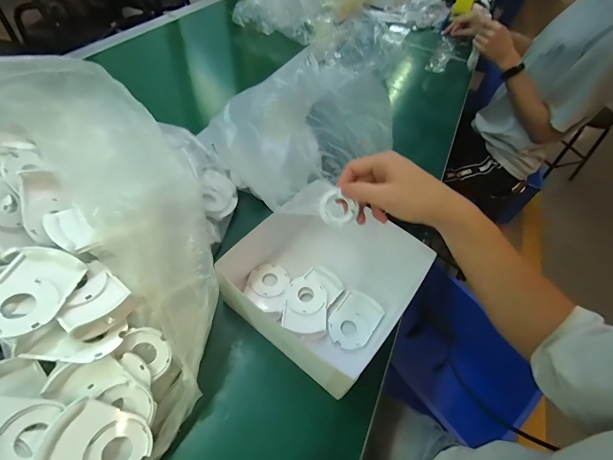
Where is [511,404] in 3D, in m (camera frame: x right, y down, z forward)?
(0.394, 0.334, 0.588)

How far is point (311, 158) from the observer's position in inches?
20.31

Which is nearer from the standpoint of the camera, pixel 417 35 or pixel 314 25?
pixel 314 25

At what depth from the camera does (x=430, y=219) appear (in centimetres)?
32.9

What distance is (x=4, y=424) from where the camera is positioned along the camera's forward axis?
0.876 ft

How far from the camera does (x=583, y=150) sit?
212.2 cm

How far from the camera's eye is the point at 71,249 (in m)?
0.32

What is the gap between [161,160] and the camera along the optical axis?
38.7 cm

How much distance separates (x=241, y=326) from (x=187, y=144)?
0.952ft

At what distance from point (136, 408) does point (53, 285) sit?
0.454ft

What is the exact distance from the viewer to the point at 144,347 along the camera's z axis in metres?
0.33

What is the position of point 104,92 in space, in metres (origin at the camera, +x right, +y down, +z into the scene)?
(-0.263, -0.180, 0.425)

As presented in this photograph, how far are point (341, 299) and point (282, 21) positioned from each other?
972 millimetres

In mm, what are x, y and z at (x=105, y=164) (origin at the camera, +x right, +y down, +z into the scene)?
(-229, -75, 373)

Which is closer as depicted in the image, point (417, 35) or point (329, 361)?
point (329, 361)

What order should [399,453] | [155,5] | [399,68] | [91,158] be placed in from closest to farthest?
[91,158] → [399,453] → [399,68] → [155,5]

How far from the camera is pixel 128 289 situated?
327 millimetres

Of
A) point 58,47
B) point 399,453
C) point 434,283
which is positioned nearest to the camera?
point 399,453

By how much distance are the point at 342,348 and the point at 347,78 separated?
1.121 feet

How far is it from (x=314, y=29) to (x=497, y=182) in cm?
84.3

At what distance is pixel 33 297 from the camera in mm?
293

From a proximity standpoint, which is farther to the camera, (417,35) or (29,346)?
(417,35)

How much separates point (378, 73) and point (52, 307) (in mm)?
913
